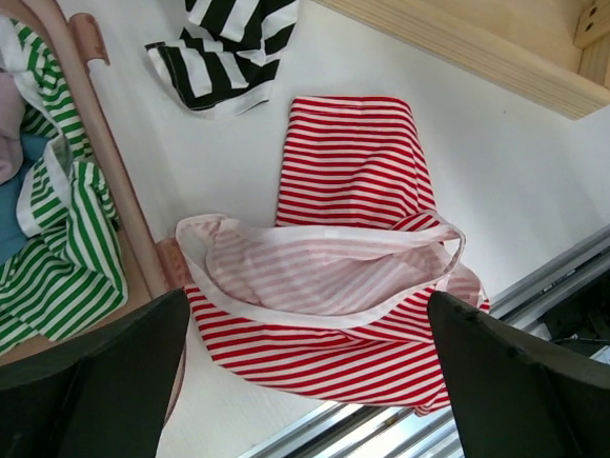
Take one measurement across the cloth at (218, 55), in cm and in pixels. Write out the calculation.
Real span: about 13.4 cm
Opposite edges: (148, 55), (281, 55)
Apparent span = 281 - 148 = 133 px
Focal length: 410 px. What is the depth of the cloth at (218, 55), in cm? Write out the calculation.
Distance from the camera = focal length * real span / apparent span = 410 * 13.4 / 133 = 41.3 cm
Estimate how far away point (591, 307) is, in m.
0.486
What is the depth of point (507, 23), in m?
0.517
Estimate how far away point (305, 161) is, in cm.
43.6
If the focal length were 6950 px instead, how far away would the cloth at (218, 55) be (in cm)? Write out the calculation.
Distance from the camera = focal length * real span / apparent span = 6950 * 13.4 / 133 = 700.2 cm
